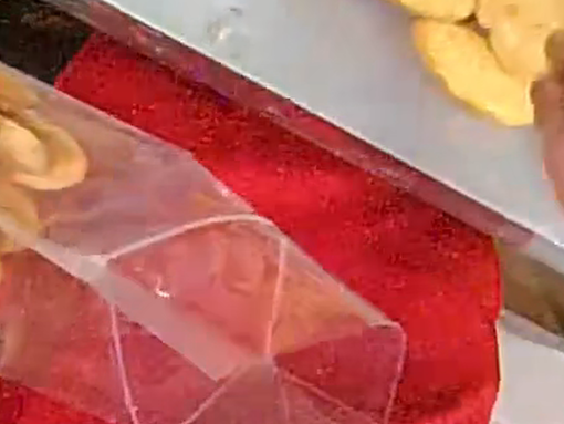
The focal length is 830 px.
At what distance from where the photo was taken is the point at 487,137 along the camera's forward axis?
1.626 ft

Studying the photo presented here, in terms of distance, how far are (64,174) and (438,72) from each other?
0.735 ft

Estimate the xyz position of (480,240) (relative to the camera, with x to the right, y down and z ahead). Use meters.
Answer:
(0.130, 0.019, 0.565)

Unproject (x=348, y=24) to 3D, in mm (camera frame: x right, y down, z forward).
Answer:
(37, -106, 476)

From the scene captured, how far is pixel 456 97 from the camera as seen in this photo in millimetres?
476

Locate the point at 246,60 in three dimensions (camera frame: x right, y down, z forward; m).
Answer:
(-0.020, -0.085, 0.462)

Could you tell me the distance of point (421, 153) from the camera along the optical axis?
1.637ft

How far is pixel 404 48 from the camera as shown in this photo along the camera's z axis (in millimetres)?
480

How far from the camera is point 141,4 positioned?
0.463 metres

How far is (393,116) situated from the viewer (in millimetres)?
489

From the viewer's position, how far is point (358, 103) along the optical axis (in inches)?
19.17

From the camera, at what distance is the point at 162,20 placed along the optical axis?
0.464m

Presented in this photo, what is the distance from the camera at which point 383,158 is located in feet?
1.626
